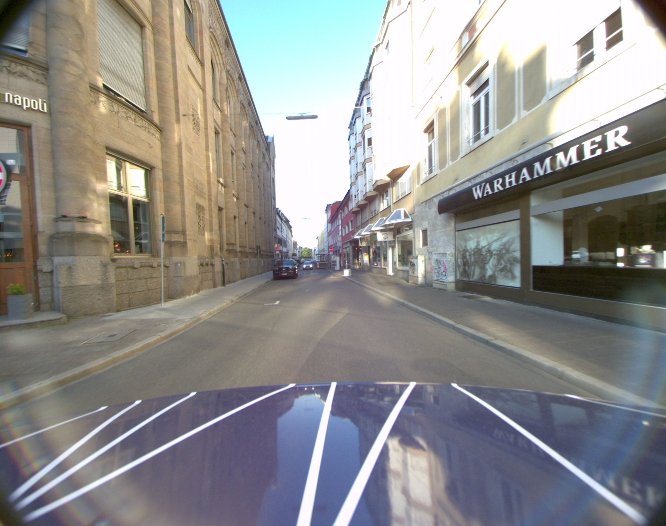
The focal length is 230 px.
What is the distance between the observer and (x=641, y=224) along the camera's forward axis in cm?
753

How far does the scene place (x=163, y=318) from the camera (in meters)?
7.08

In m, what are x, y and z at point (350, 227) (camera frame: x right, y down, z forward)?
(2.16, -5.16, 31.42)

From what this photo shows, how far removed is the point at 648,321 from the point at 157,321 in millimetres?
10824

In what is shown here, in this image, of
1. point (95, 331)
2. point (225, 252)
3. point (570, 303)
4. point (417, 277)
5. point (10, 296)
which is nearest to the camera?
point (570, 303)

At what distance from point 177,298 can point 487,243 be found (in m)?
11.8

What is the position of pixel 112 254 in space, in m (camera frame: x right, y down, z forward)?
(-7.43, -0.38, 7.83)

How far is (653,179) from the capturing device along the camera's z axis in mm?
6674

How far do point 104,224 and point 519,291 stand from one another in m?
12.7

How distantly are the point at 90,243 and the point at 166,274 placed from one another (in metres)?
3.07

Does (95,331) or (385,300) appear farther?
(385,300)

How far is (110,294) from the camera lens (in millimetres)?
7112

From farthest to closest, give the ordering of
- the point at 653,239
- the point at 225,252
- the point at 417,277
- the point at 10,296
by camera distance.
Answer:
the point at 225,252 → the point at 417,277 → the point at 653,239 → the point at 10,296

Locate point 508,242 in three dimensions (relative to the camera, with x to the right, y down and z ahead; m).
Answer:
(5.06, -0.68, 6.79)

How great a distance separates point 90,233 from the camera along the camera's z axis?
689 cm

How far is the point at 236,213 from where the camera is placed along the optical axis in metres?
20.0

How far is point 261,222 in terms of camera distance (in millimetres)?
30569

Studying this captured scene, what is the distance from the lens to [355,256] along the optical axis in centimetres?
3259

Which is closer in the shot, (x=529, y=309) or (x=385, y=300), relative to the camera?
(x=529, y=309)

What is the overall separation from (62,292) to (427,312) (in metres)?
10.1

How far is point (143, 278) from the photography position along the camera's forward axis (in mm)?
8575

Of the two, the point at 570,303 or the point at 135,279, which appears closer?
the point at 570,303

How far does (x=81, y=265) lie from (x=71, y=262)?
0.69 feet
